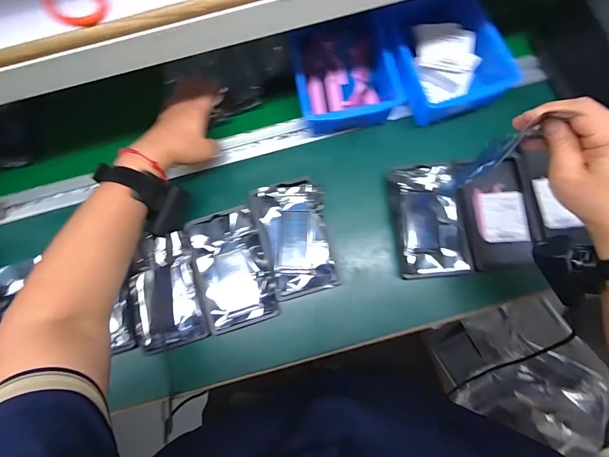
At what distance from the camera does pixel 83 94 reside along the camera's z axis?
536 mm

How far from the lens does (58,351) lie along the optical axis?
0.286 meters

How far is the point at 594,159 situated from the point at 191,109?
1.373 ft

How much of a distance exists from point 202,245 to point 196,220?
0.119 feet

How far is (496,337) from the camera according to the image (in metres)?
0.785

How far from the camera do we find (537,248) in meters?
0.333

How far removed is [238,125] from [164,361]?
0.346 m

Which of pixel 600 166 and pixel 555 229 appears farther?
pixel 555 229

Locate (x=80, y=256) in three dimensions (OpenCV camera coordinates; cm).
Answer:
(-21.5, 2.6, 31.7)

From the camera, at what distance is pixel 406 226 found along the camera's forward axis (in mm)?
467

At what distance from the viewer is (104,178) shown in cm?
36.5

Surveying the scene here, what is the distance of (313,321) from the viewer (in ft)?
1.457

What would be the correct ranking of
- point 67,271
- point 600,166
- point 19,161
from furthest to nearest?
point 19,161, point 67,271, point 600,166

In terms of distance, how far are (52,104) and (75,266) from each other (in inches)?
13.09

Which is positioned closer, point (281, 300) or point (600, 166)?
point (600, 166)

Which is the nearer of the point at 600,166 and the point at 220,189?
the point at 600,166

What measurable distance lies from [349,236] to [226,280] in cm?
18.2

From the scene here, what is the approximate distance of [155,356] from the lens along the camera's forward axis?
1.429 ft

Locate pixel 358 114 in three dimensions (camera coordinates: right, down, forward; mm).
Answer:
(71, -154, 451)

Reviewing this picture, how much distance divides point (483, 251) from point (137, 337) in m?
0.474

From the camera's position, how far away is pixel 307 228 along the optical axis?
0.468 m

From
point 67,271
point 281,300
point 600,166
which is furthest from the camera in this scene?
point 281,300

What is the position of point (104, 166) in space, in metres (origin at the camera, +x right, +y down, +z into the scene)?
(-0.225, -0.070, 0.372)
